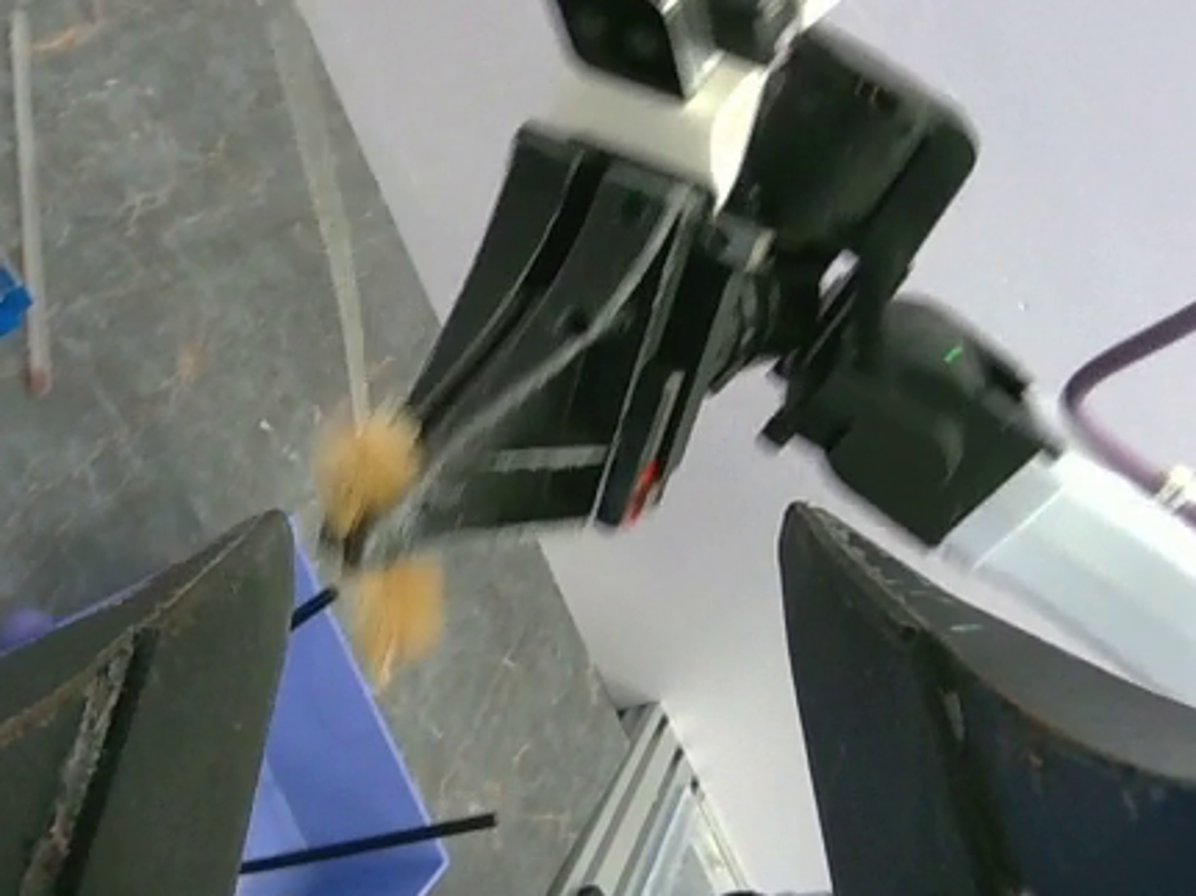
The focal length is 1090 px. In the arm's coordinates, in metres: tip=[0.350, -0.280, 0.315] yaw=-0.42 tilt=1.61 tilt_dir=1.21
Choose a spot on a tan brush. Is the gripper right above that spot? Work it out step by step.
Tan brush: pixel (373, 461)
Spot straight below the gripper: left of the image
Error right in the image ≈ 0.037 m
Error up in the image ≈ 0.074 m
Image right, in the arm's axes = (cos(yaw), sin(yaw)) = (cos(-0.42), sin(-0.42)) = (0.913, -0.408)
Image up, in the arm's axes = (-sin(yaw), cos(yaw)) = (0.408, 0.913)
Move = error right × image right + error up × image up = 0.037 × (0.913, -0.408) + 0.074 × (0.408, 0.913) = (0.064, 0.052) m
Goal = tip + move = (0.350, -0.280) + (0.064, 0.052) = (0.414, -0.228) m
Length of the move = √(0.064² + 0.052²) = 0.082 m
Lined up (within 0.02 m)? 0.082 ≥ 0.02, so no
